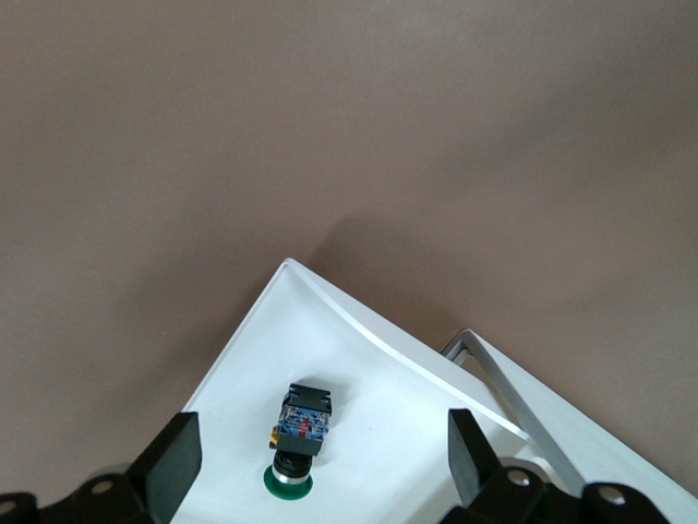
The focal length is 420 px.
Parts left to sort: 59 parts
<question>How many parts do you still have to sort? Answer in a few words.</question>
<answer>59 parts</answer>
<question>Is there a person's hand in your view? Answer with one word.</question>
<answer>No</answer>
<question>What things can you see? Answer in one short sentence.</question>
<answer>I can see a white tray, a push-button switch with a green end, a brownish surface and two black gripper fingers.</answer>
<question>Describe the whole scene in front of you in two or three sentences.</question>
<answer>A white tray or bin with a grey-edged handle opening sits on a plain brownish surface. Inside it lies a small push-button switch with a green round end and a black and blue body. Two black gripper fingers reach in from the bottom of the view.</answer>
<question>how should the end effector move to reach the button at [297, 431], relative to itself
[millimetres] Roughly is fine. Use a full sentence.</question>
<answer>The move is 27 millimeters left, 76 millimeters down and 131 millimeters forward.</answer>
